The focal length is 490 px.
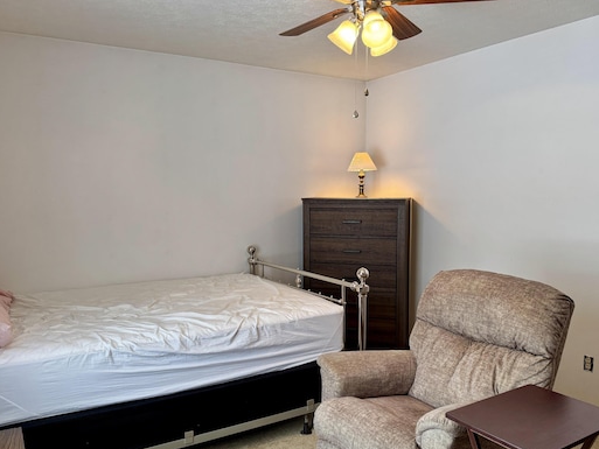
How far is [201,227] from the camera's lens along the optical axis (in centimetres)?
415

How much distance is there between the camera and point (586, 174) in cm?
307

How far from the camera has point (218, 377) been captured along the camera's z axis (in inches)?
103

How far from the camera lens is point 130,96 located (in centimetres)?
384

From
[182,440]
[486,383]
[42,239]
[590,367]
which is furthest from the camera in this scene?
[42,239]

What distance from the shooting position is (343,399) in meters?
2.24

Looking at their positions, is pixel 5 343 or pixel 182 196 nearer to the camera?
pixel 5 343

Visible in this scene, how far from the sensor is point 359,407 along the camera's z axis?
6.97 ft

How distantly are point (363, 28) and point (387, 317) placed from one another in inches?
102

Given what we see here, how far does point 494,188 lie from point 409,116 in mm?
1133

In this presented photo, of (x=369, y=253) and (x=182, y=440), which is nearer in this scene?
(x=182, y=440)

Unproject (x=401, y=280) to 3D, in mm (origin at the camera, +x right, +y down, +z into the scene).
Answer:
(847, 467, 4012)

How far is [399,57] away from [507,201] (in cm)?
144

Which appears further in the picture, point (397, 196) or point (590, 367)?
point (397, 196)

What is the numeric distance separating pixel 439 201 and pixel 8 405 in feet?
10.9

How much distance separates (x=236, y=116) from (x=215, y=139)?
0.93 ft

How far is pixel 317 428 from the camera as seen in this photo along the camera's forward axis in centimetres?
223

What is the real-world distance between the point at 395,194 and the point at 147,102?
230 centimetres

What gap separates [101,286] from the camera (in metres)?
3.74

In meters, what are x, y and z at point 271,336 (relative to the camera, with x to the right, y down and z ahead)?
(-0.16, 0.63, 2.73)

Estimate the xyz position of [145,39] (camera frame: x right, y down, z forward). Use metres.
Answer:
(-1.08, -1.31, 3.55)

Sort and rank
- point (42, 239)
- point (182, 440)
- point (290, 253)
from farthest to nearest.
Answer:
1. point (290, 253)
2. point (42, 239)
3. point (182, 440)

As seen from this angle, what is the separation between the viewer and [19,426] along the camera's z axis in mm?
2138
